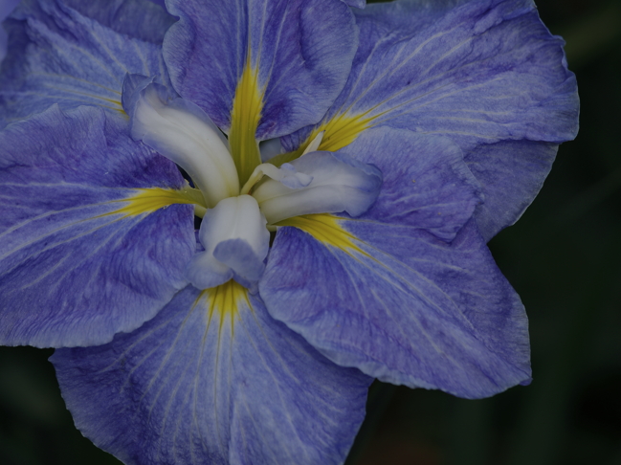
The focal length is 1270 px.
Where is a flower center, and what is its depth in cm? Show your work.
Location: (233, 198)
Edges: (123, 108), (357, 215)
Size in pixels = √((357 - 123)² + (215 - 108)²) = 257 px
Physical size ≈ 5.8 cm
Distance = focal length × physical size / size in pixels = 1270 × 5.8 / 257 = 28.7 cm
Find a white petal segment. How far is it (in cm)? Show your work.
Location: (181, 136)
Edges: (126, 77), (238, 193)
Size in pixels = √((238 - 126)² + (193 - 77)²) = 161 px
Physical size ≈ 3.7 cm
Distance = focal length × physical size / size in pixels = 1270 × 3.7 / 161 = 29.2 cm
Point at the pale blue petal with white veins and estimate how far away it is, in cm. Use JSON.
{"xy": [61, 233], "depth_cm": 27.9}
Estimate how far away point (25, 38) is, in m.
0.301
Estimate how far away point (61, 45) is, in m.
0.299
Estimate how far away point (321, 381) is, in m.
0.275
